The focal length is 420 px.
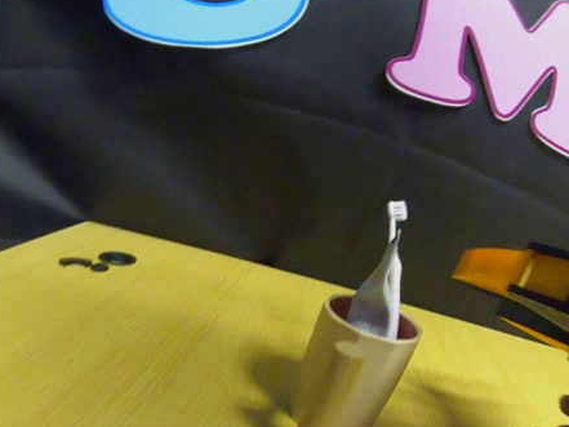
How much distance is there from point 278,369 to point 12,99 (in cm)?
62.2

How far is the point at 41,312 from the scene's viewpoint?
332mm

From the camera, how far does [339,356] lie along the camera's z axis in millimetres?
221

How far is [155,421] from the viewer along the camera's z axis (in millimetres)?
234

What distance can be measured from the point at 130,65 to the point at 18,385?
502 mm

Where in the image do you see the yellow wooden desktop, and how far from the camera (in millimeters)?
[43, 381], 238 millimeters

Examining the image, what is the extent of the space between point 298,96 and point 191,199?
0.239m

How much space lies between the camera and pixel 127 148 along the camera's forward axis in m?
0.598

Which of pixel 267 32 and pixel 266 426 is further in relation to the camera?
pixel 267 32

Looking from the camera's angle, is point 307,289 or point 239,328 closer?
point 239,328

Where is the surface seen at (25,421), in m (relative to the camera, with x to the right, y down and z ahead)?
(-0.162, 0.145, 0.192)

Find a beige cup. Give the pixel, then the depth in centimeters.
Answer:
(342,388), 22.4 centimeters

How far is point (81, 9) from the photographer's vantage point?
1.676 ft

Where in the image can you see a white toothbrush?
(394, 228)

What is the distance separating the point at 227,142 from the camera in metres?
0.573

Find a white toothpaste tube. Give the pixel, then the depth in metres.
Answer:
(377, 301), 0.287 metres

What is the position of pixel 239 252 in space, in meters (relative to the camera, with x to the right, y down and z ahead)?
(-0.070, 0.068, 0.635)

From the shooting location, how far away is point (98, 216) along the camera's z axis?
653mm

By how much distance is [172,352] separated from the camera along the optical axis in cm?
32.9

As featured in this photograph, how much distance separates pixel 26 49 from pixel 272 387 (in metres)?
0.666

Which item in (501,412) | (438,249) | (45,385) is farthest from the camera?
(438,249)
